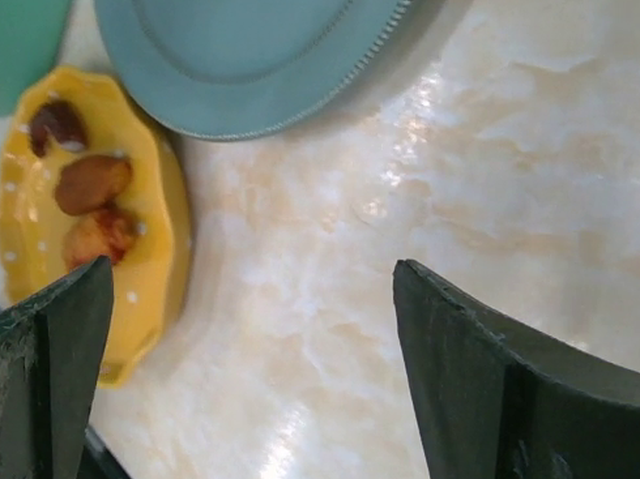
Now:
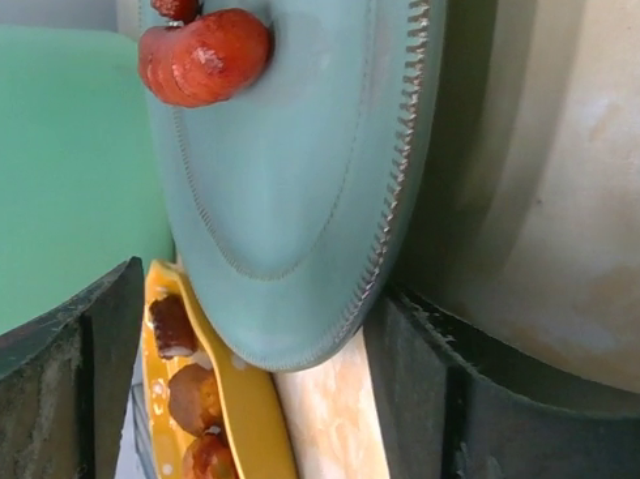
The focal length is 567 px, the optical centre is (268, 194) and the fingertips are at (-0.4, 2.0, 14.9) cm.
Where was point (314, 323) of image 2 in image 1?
[283, 108]
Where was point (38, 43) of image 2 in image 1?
out of view
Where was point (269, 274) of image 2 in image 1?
[230, 80]
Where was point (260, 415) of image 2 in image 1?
[176, 185]
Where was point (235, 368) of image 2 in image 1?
[164, 150]
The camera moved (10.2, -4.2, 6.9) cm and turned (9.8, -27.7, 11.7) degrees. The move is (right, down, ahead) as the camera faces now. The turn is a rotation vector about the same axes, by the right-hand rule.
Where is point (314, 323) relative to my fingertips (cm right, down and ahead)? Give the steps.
In image 1: (283, 108)
Lens distortion: small
Corrected for the turn = (283, 108) rotated by (-9.8, 27.7, -11.7) degrees = (570, 170)
Shift in x = 570 - 314 = 256 px
Pixels from centre = 570 - 268 = 302 px
Depth = (focal length * move right - pixels from centre * move ahead) / shift = (567 * 10.2 - 302 * 6.9) / 256 = (5783.4 - 2083.8) / 256 = 3699.6 / 256 = 14.5 cm
Right of the camera = (x - centre x) * depth / focal length = (314 - 268) * 14.5 / 567 = 1.2 cm
Down from the camera = (y - centre y) * depth / focal length = (323 - 194) * 14.5 / 567 = 3.3 cm
Offset = (right, down, depth) - fingertips = (1.2, 3.3, 14.5) - (-0.4, 2.0, 14.9) = (1.6, 1.3, -0.4) cm
Is that point where the fingertips would close? yes
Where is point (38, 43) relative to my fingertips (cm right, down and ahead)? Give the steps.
In image 1: out of view, so can't triangulate
Depth: about 31.5 cm
Right of the camera = (x - centre x) * depth / focal length = (38 - 268) * 31.5 / 567 = -12.8 cm
Down from the camera = (y - centre y) * depth / focal length = (43 - 194) * 31.5 / 567 = -8.4 cm
Offset = (right, down, depth) - fingertips = (-12.8, -8.4, 31.5) - (-0.4, 2.0, 14.9) = (-12.4, -10.4, 16.6) cm
Is that point where the fingertips would close? no
